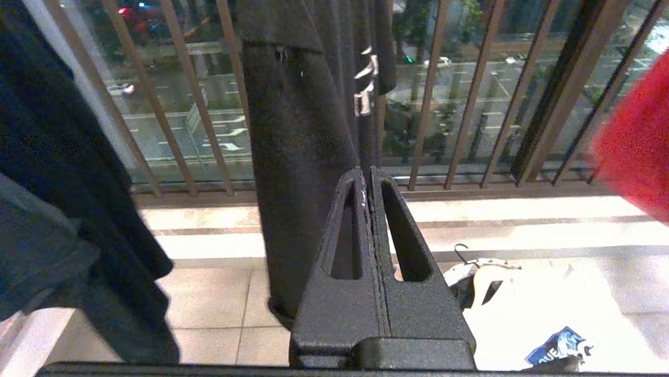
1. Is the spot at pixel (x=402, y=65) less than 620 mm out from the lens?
No
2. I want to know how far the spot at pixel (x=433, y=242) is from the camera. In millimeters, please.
1293 mm
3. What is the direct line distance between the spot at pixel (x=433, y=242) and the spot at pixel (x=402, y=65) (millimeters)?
674 mm
